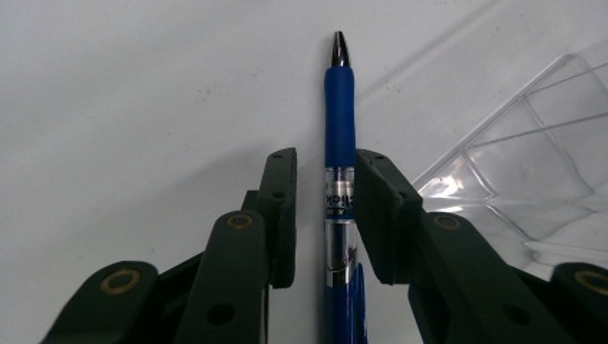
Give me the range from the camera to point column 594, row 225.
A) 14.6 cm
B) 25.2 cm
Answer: A
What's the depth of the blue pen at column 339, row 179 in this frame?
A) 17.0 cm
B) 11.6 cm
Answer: B
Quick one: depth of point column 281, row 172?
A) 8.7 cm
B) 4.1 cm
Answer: A
